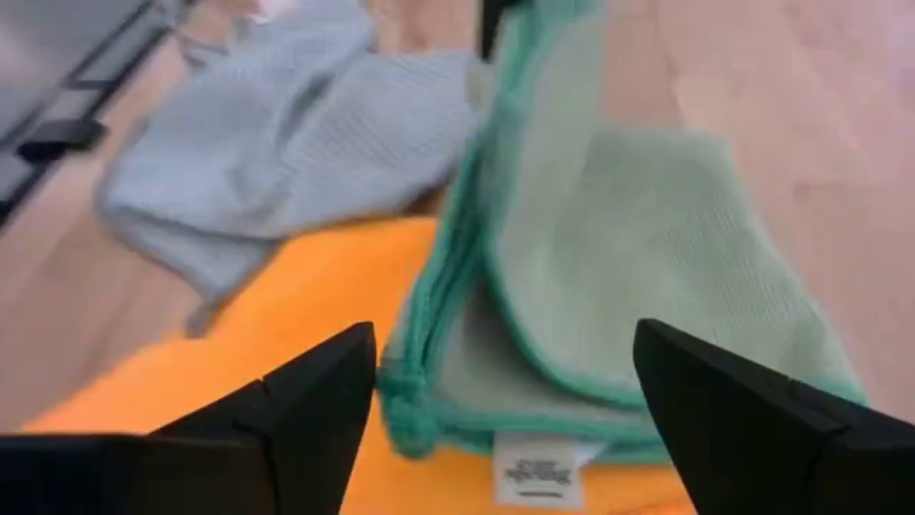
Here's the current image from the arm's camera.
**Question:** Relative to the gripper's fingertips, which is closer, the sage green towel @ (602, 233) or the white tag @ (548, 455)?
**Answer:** white tag

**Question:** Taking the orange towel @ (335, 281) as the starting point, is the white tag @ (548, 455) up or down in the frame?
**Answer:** down

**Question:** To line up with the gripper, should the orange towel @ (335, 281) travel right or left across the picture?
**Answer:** right

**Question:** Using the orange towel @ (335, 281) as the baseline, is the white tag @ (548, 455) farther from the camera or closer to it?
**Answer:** closer

